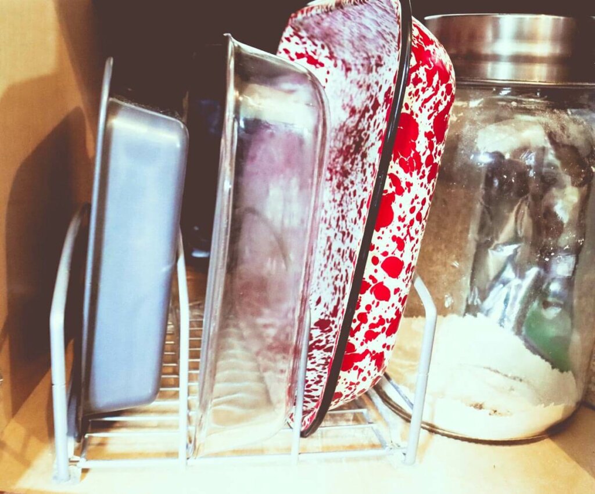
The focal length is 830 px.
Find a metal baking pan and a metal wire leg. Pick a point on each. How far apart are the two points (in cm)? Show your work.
Metal baking pan: at (129, 251), depth ≈ 50.0 cm
Metal wire leg: at (61, 350), depth ≈ 51.0 cm
Offset in the image plane ≈ 7.5 cm
Depth offset = 51.0 − 50.0 = 1.0 cm
Straight-line distance = √(offset in the image plane² + depth offset²) = √(7.5² + 1.0²) = 7.6 cm
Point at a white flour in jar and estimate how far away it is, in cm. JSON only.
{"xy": [483, 380], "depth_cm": 63.6}
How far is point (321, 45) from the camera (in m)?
0.63
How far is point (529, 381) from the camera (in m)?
0.64
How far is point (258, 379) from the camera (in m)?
0.53
